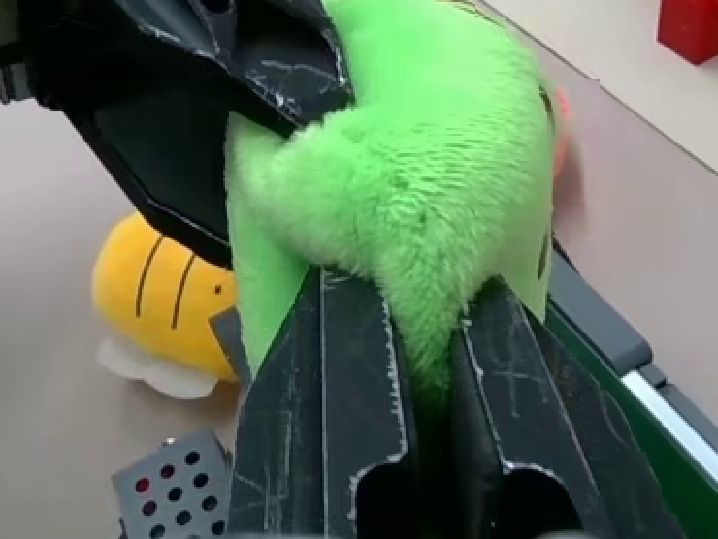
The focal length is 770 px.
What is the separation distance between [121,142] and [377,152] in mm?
68

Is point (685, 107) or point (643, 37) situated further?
point (643, 37)

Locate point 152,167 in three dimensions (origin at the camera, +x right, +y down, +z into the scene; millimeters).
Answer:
(-36, -18, 132)

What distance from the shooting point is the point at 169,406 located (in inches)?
12.54

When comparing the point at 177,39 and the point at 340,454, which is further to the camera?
the point at 177,39

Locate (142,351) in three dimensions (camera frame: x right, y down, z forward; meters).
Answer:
(-0.089, 0.034, 0.316)

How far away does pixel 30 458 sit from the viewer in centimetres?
31.6

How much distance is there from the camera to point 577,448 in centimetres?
6.6

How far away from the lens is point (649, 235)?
33.3 centimetres

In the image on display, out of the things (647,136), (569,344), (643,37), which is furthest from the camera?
(643,37)

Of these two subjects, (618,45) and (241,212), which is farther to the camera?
(618,45)

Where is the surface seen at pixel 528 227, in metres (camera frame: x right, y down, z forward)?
(0.019, -0.005, 0.089)

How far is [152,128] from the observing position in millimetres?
131

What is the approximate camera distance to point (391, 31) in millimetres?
102

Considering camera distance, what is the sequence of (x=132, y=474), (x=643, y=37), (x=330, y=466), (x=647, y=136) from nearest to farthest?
(x=330, y=466), (x=132, y=474), (x=647, y=136), (x=643, y=37)

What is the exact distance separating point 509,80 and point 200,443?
208 mm

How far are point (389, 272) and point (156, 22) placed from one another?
42mm

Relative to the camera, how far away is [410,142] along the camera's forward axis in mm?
85

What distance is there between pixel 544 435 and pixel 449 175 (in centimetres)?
3.0

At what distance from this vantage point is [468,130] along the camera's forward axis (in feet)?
0.28

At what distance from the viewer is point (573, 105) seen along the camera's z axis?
393 millimetres

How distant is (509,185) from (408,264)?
0.60 inches

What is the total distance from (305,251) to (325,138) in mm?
13
